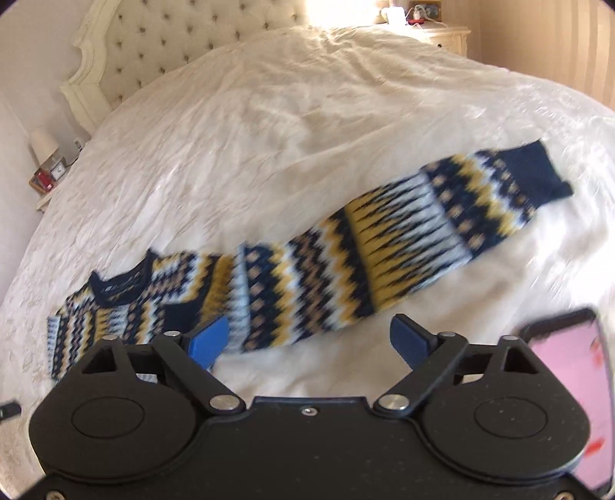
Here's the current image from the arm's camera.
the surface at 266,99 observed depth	709 mm
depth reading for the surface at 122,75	1151 mm
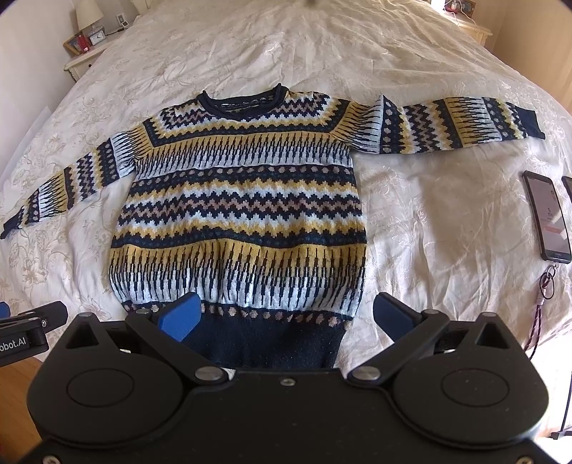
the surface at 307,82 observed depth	512 mm
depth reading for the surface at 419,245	340 mm
